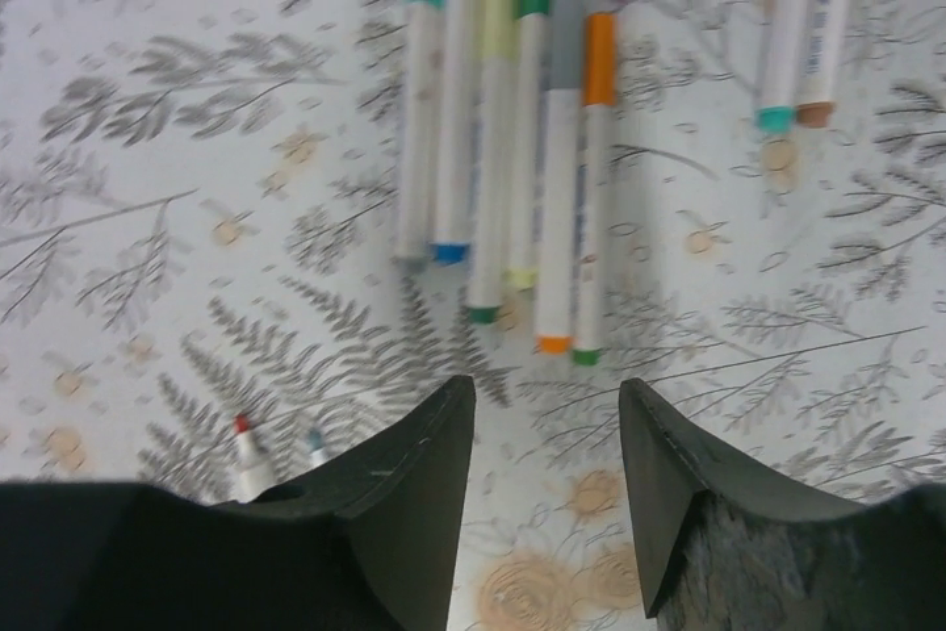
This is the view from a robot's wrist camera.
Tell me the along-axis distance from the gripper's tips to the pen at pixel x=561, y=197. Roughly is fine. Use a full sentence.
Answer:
Measured along the approach axis, the fingertips are short of the pen at pixel x=561, y=197 by 0.08 m.
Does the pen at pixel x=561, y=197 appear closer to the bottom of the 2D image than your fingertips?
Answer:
No.
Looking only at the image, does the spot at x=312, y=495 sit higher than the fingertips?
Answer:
No.
